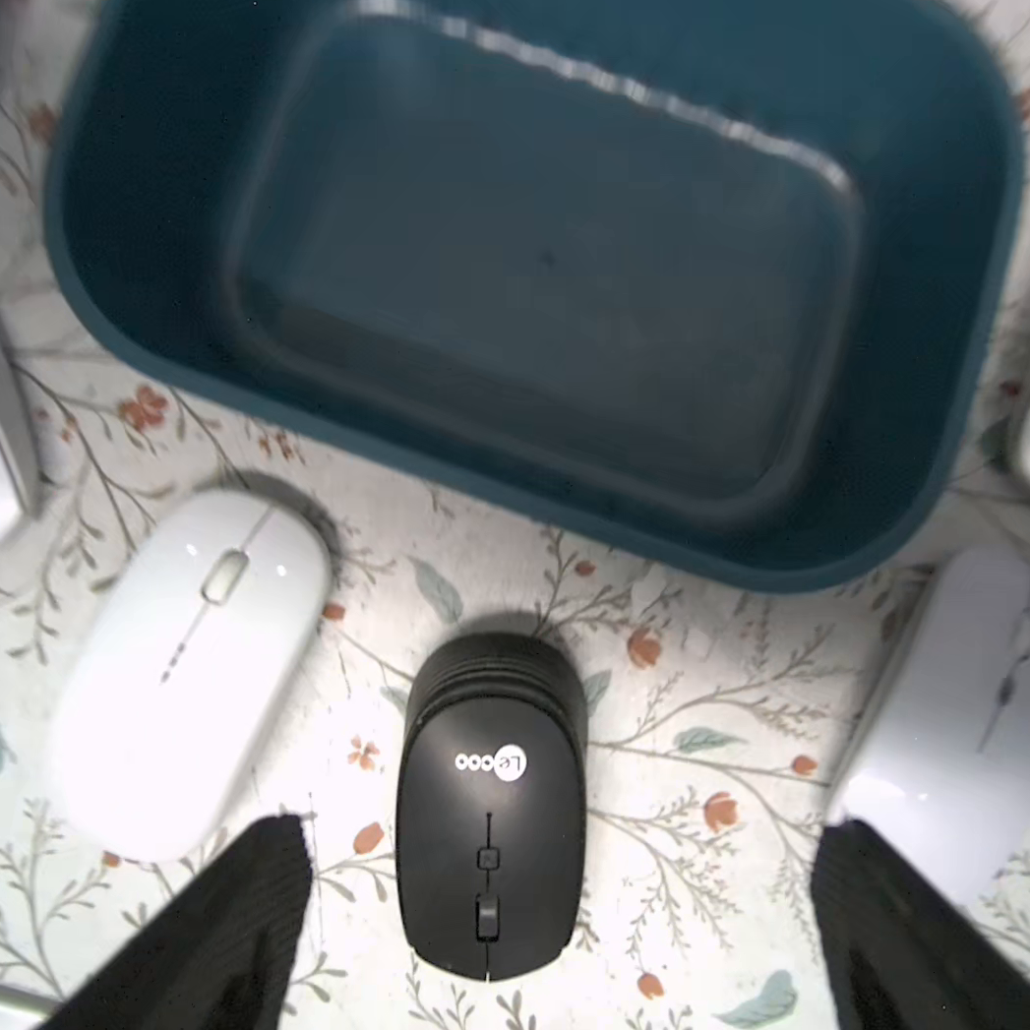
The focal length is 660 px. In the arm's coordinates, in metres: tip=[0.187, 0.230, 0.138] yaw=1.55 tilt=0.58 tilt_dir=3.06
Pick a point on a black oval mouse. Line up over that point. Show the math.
Black oval mouse: pixel (492, 798)
Spot straight below the gripper: (560, 707)
Offset right in the picture ≈ -0.019 m
Offset up in the picture ≈ -0.022 m
Picture right, in the arm's axes = (cos(yaw), sin(yaw)) = (cos(1.55), sin(1.55)) = (0.021, 1.000)
Picture up, in the arm's axes = (-sin(yaw), cos(yaw)) = (-1.000, 0.021)
Move = offset right × picture right + offset up × picture up = -0.019 × (0.021, 1.000) + (-0.022) × (-1.000, 0.021) = (0.022, -0.019) m
Goal = tip + move = (0.187, 0.230) + (0.022, -0.019) = (0.209, 0.211) m
Distance to move = √(0.022² + (-0.019)²) = 0.029 m
Lined up before moving (within 0.02 m)? 0.029 ≥ 0.02, so no
